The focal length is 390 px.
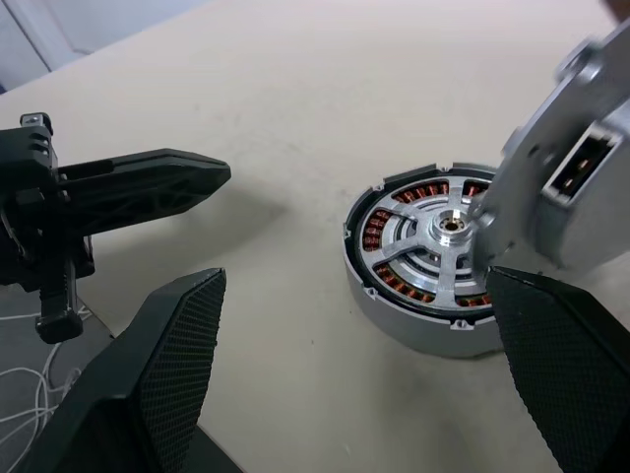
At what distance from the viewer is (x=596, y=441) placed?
0.063 metres

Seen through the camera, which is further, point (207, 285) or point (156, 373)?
point (207, 285)

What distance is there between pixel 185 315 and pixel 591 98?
11.0 cm

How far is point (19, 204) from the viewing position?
6.16 inches

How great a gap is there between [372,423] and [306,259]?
3.37 inches

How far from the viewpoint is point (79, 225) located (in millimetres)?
175

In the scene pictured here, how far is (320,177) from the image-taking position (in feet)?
0.800

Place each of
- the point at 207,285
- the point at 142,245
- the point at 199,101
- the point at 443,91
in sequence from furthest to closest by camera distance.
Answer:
1. the point at 199,101
2. the point at 443,91
3. the point at 142,245
4. the point at 207,285

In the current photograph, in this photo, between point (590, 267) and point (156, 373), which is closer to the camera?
point (156, 373)

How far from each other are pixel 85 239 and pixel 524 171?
184mm

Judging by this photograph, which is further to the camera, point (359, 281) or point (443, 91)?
point (443, 91)

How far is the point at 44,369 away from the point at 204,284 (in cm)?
15.0

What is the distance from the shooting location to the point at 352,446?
13.7 centimetres

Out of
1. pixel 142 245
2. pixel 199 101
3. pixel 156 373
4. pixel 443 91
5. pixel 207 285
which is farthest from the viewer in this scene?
pixel 199 101

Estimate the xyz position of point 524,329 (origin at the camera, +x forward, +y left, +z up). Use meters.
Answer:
(0.083, -0.046, -0.020)

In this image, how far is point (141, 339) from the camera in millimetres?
66

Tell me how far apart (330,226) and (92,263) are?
121 mm

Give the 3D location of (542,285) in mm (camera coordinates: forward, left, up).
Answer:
(80, -48, -10)

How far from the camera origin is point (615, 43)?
89 mm

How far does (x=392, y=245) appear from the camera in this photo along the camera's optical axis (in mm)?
165

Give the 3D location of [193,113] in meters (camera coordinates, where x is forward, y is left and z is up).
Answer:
(0.336, 0.101, 0.107)

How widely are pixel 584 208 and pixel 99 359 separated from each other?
0.408 feet

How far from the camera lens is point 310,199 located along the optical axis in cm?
23.1
